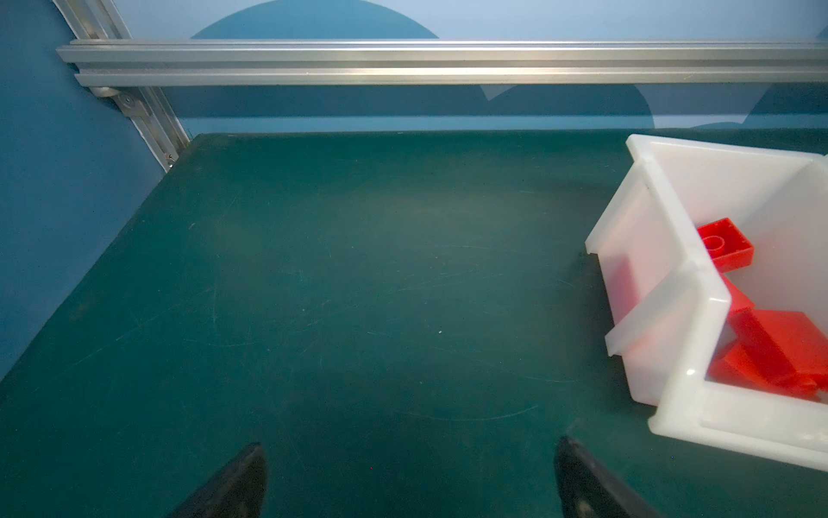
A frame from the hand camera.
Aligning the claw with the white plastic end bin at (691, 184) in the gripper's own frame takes 20.8 cm to the right and 4.4 cm up.
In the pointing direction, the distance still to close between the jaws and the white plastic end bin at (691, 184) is 15.5 cm.
